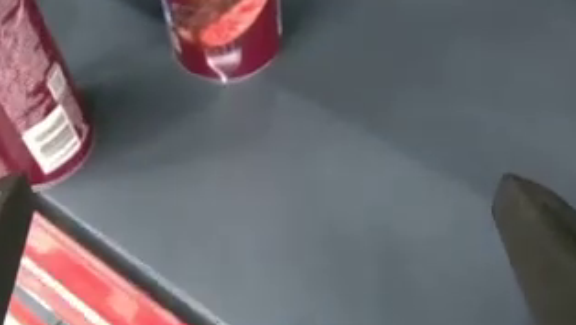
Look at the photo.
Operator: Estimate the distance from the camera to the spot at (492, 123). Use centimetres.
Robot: Approx. 32.9 cm.
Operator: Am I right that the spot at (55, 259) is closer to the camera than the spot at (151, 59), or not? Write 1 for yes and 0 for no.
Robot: 1
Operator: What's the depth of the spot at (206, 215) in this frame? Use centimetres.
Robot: Approx. 29.5 cm.
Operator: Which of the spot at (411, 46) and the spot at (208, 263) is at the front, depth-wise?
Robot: The spot at (208, 263).
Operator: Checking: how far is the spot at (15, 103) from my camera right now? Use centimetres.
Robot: Approx. 25.4 cm.
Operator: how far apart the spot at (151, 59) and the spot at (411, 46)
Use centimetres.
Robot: Approx. 15.2 cm.
